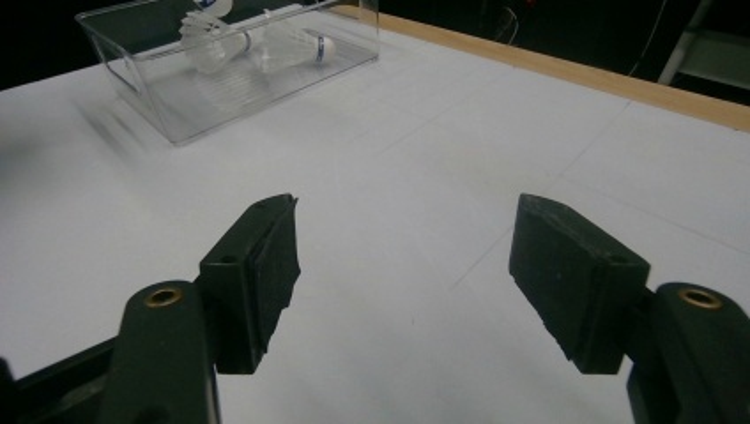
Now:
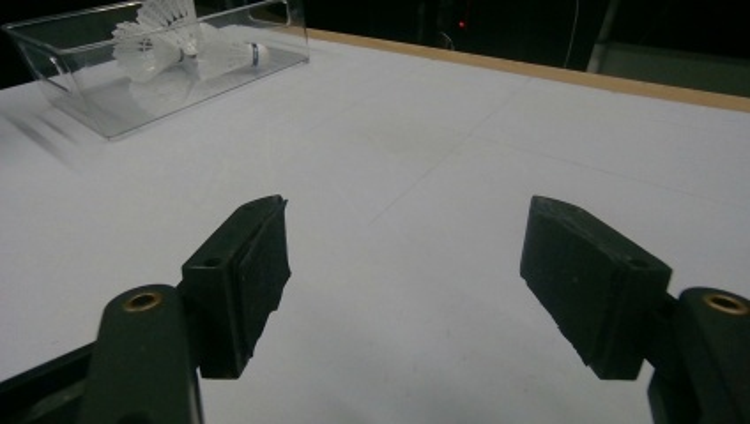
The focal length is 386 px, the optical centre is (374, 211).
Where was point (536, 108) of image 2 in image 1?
[641, 145]
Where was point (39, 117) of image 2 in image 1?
[107, 109]
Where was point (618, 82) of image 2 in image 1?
[736, 109]
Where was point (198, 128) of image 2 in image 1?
[264, 136]
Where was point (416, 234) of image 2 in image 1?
[507, 307]
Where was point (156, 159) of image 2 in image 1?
[222, 174]
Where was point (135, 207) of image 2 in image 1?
[202, 234]
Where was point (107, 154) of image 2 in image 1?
[172, 162]
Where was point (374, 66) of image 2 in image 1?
[449, 70]
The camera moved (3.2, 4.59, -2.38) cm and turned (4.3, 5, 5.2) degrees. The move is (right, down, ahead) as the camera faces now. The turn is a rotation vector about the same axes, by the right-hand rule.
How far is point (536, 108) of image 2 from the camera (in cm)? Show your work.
Match in image 1: (641, 145)
Lens distortion: small
Corrected for the turn = (641, 145) rotated by (-4.3, -5, -5.2) degrees = (586, 156)
Disparity in x = 586 - 536 = 50 px
Pixels from centre = 586 - 374 = 212 px
Depth = (focal length · move right - pixels from centre · move ahead) / disparity = (386 · 3.2 - 212 · (-2.38)) / 50 = (1235.2 - (-504.56)) / 50 = 1739.76 / 50 = 34.8 cm
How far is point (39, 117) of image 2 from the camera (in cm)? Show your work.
Match in image 1: (107, 109)
Lens distortion: small
Corrected for the turn = (107, 109) rotated by (-4.3, -5, -5.2) degrees = (51, 161)
Disparity in y = 161 - 117 = 44 px
Pixels from centre = 161 - 211 = -50 px
Depth = (focal length · move down - pixels from centre · move ahead) / disparity = (386 · 4.59 - (-50) · (-2.38)) / 44 = (1771.74 - 119) / 44 = 1652.74 / 44 = 37.6 cm
